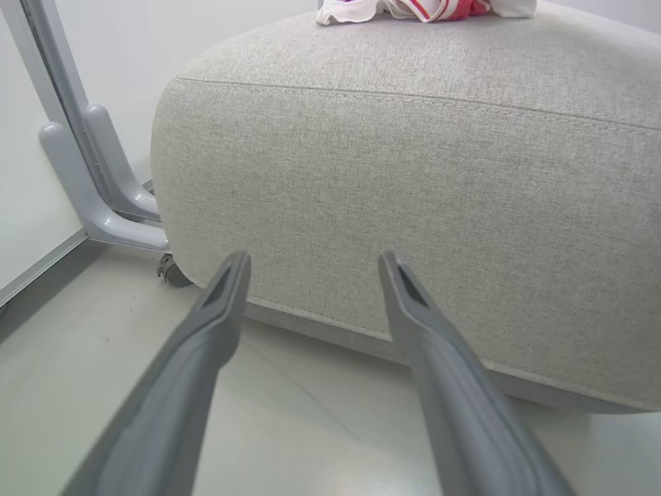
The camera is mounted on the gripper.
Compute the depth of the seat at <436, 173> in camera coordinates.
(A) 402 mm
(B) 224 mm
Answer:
(B)
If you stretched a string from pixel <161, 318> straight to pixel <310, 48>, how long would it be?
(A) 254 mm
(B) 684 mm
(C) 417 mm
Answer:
(C)
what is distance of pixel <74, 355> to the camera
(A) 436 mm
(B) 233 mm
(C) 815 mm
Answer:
(A)
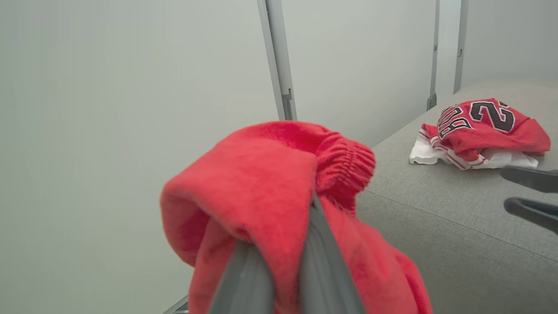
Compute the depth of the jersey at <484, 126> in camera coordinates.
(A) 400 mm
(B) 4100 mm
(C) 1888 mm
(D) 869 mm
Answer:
(A)
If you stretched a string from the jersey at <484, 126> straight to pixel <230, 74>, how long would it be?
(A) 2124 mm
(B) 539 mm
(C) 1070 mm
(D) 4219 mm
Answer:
(B)
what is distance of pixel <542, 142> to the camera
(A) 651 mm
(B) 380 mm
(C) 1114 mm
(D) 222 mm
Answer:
(B)
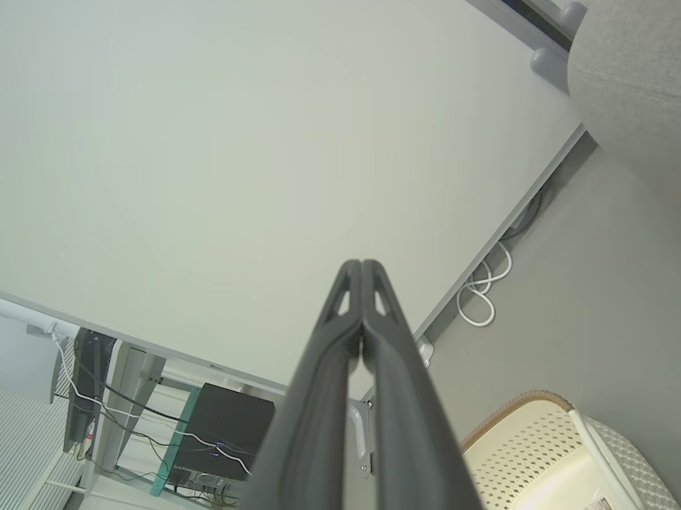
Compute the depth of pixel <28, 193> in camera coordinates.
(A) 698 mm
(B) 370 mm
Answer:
(A)
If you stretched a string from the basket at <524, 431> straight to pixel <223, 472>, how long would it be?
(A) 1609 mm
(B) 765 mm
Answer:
(A)
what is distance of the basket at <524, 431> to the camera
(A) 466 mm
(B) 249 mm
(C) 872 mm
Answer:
(A)
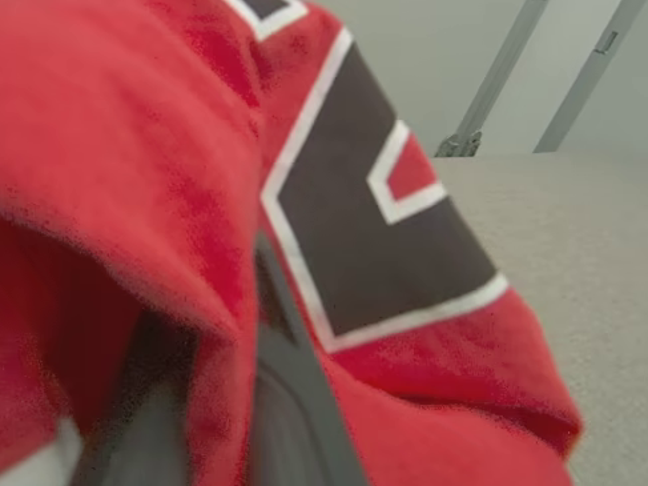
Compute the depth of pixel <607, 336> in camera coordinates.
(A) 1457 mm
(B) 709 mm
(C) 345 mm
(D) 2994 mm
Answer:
(C)
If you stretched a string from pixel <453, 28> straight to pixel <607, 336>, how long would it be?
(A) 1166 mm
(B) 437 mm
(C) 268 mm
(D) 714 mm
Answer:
(D)
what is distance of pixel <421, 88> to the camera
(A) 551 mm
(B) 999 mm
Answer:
(B)
